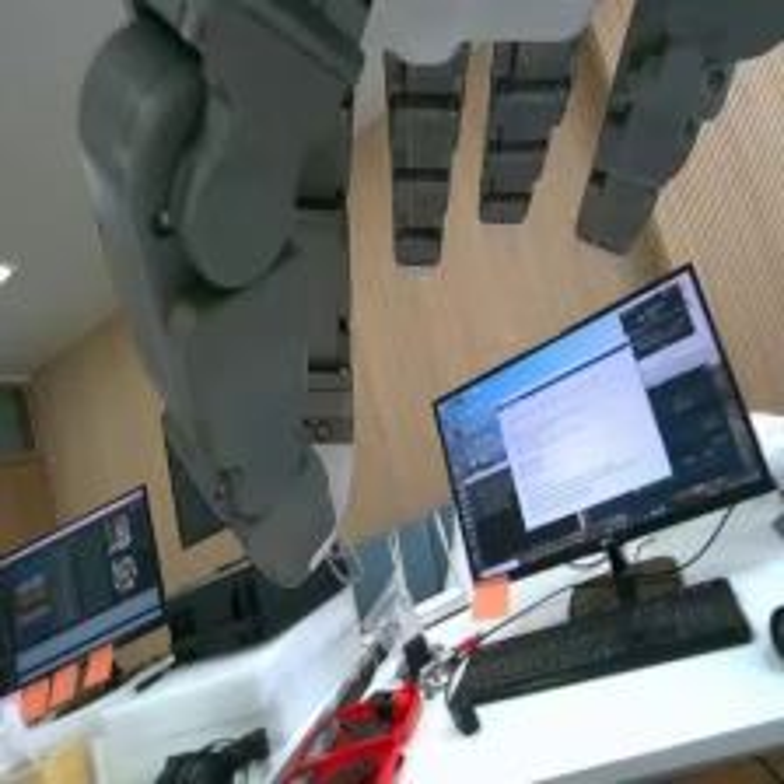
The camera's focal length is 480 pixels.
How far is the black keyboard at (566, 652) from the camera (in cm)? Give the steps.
True span ≈ 43.6 cm
Endpoints: (456, 680), (737, 609)
Span in the image = √((737 − 456)² + (680 − 609)²) = 290 px
Depth = focal length × true span / span in the image = 480 × 43.6 / 290 = 72.2 cm
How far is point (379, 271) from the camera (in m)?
3.043
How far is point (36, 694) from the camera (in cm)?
140.6
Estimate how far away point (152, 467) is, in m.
3.572
